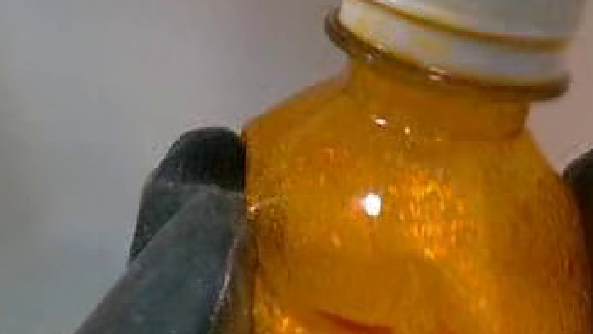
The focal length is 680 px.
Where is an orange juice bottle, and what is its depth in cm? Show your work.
Pixel: (424, 311)
Endpoints: (253, 221), (580, 226)
Span in the image = sqrt((580 - 253)^2 + (226 - 221)^2) = 327 px
Actual span: about 4.0 cm
Distance from the camera = focal length * actual span / span in the image = 680 * 4.0 / 327 = 8.3 cm
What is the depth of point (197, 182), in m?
0.085
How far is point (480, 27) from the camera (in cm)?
6.8
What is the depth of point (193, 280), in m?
0.067
